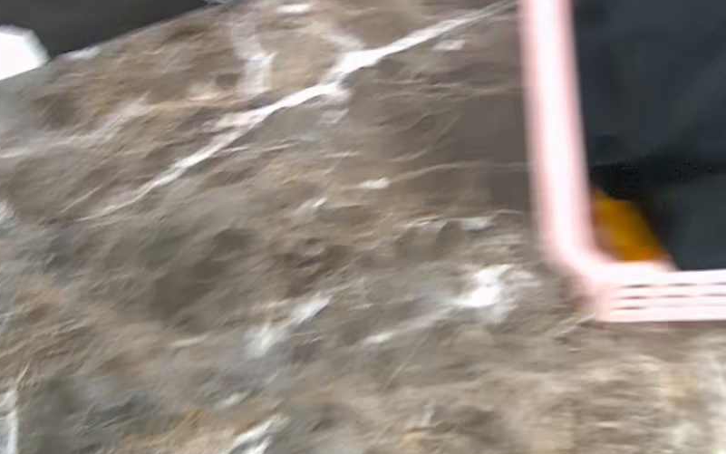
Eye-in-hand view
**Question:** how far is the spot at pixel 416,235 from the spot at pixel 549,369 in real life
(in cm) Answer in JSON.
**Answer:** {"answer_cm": 9.1}

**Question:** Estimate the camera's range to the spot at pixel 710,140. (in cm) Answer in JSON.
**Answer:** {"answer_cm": 22.5}

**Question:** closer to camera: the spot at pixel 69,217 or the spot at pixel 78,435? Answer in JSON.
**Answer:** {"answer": "spot at pixel 78,435"}

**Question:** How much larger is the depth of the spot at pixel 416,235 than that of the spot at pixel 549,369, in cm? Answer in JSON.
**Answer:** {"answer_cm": 4.4}

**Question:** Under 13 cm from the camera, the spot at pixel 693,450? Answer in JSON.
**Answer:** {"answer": false}

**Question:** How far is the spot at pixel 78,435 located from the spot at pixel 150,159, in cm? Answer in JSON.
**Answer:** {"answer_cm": 15.5}

